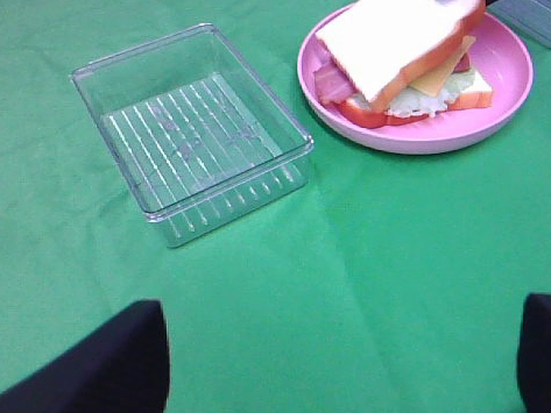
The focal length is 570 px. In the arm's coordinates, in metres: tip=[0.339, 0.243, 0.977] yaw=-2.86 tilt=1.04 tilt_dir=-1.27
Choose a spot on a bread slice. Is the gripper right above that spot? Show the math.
Bread slice: at (396, 34)
Where the gripper would land: below the picture
Error right in the picture ≈ 0.045 m
Error up in the picture ≈ 0.340 m
Picture right, in the arm's axes = (cos(yaw), sin(yaw)) = (cos(-2.86), sin(-2.86)) = (-0.961, -0.278)
Picture up, in the arm's axes = (-sin(yaw), cos(yaw)) = (0.278, -0.961)
Move = error right * picture right + error up * picture up = 0.045 * (-0.961, -0.278) + 0.340 * (0.278, -0.961) = (0.051, -0.339) m
Target = tip + move = (0.339, 0.243) + (0.051, -0.339) = (0.390, -0.096) m
Distance to move = sqrt(0.051^2 + (-0.339)^2) = 0.343 m
Lined up (within 0.02 m)? 0.343 >= 0.02, so no
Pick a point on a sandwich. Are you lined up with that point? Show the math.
Sandwich: at (396, 66)
Where the gripper would land: below the picture
Error right in the picture ≈ 0.045 m
Error up in the picture ≈ 0.314 m
Picture right, in the arm's axes = (cos(yaw), sin(yaw)) = (cos(-2.86), sin(-2.86)) = (-0.961, -0.278)
Picture up, in the arm's axes = (-sin(yaw), cos(yaw)) = (0.278, -0.961)
Move = error right * picture right + error up * picture up = 0.045 * (-0.961, -0.278) + 0.314 * (0.278, -0.961) = (0.044, -0.314) m
Target = tip + move = (0.339, 0.243) + (0.044, -0.314) = (0.383, -0.071) m
Distance to move = sqrt(0.044^2 + (-0.314)^2) = 0.317 m
Lined up (within 0.02 m)? 0.317 >= 0.02, so no
